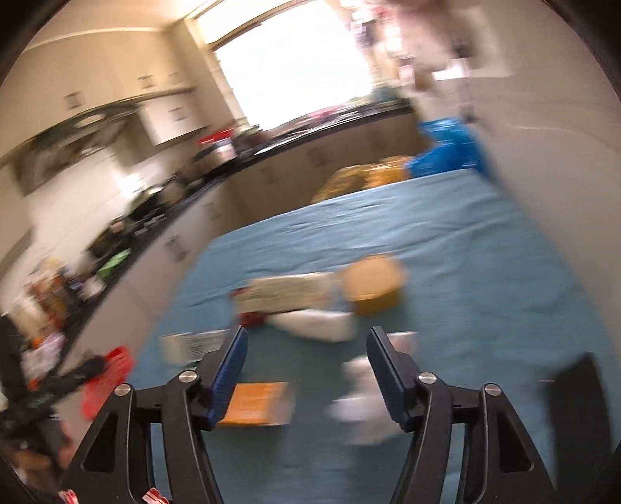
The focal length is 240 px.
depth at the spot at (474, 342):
173 mm.
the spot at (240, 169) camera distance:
1615 mm.
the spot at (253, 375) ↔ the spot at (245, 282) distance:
195 mm.
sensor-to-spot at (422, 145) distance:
1235 mm.
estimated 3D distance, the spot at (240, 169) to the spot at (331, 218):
1413 mm.
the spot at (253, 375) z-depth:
250 mm.
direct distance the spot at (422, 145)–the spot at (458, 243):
1321 mm.
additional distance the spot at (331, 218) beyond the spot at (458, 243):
195 mm.
